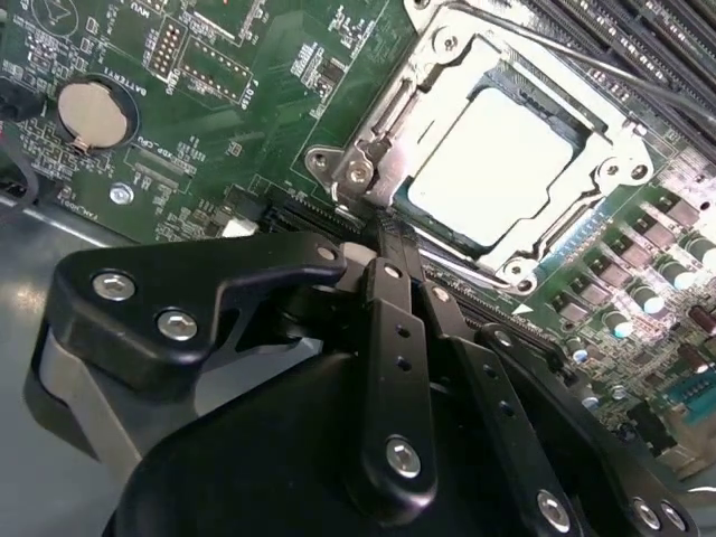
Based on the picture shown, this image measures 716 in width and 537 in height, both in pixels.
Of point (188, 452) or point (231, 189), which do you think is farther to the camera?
point (231, 189)

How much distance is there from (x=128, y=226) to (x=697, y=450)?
0.258 metres

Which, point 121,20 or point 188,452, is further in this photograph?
point 121,20

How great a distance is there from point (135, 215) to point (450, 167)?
0.110 meters

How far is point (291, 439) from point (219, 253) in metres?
0.042

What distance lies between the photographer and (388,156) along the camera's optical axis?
14.0cm

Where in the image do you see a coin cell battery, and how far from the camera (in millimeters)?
(95, 112), 133 millimeters

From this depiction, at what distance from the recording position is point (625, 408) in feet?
0.710

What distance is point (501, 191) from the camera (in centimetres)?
14.6

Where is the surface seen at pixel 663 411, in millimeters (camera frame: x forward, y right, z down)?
(213, 150, 70)

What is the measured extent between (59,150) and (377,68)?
107mm

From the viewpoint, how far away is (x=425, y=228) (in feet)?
0.517

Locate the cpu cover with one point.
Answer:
(436, 78)

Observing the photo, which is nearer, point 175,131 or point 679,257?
point 175,131

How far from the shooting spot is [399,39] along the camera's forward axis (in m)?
0.129

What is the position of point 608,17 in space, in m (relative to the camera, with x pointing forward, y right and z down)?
(0.124, 0.071, -0.071)

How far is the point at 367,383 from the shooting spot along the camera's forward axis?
0.074 m

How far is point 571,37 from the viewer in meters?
0.127

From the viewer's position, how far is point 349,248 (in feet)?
0.425
